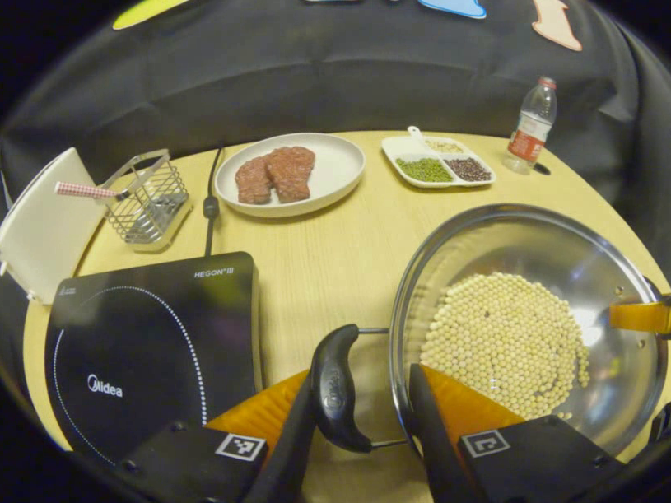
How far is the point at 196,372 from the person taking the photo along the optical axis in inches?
5.42

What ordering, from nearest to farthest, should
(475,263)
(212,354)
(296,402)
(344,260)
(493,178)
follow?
(296,402)
(212,354)
(475,263)
(344,260)
(493,178)

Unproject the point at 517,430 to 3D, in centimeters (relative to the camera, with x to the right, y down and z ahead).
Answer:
(6.3, 7.3, 5.5)

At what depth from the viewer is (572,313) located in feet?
0.571

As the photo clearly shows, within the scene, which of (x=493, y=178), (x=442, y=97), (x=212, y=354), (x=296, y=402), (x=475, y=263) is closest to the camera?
(x=296, y=402)

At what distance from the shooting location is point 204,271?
0.642 ft

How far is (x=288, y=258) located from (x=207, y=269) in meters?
0.088

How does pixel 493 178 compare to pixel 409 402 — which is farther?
pixel 493 178

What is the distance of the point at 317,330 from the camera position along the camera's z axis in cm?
20.9

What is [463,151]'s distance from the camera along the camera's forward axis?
381 millimetres

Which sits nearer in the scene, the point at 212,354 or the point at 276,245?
the point at 212,354

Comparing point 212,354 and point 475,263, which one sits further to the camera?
point 475,263

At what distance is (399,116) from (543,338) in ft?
1.606

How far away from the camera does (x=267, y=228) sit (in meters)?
0.296

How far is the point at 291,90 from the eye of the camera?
0.387m

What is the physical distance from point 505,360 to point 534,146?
39.2 cm

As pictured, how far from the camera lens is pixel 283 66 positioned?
34.5 centimetres

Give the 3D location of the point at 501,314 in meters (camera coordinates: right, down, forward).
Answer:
(0.142, 0.062, 0.188)

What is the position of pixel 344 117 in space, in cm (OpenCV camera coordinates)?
(1.2, -29.3, 44.7)

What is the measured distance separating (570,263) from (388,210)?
0.717ft

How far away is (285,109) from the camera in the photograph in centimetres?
42.0

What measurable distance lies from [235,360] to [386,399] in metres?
0.112

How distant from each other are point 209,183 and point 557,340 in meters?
0.472
